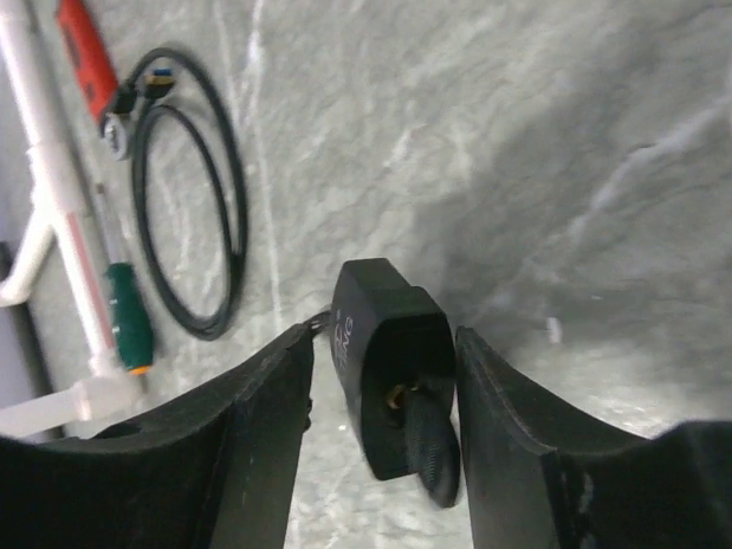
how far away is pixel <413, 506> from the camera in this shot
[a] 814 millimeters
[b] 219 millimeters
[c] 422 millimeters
b
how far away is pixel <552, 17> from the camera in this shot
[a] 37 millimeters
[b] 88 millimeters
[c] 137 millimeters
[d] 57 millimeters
c
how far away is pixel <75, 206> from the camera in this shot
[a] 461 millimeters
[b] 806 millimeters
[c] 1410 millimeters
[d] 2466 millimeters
a
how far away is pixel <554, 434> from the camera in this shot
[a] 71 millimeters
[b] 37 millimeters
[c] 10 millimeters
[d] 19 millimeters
a
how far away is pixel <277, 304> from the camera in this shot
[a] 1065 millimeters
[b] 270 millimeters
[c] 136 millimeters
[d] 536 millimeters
b
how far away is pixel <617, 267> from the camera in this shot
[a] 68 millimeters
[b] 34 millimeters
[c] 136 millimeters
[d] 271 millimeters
c
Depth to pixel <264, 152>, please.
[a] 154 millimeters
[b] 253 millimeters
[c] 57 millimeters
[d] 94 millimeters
b
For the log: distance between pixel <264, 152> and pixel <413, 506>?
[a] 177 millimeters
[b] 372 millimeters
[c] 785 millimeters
a
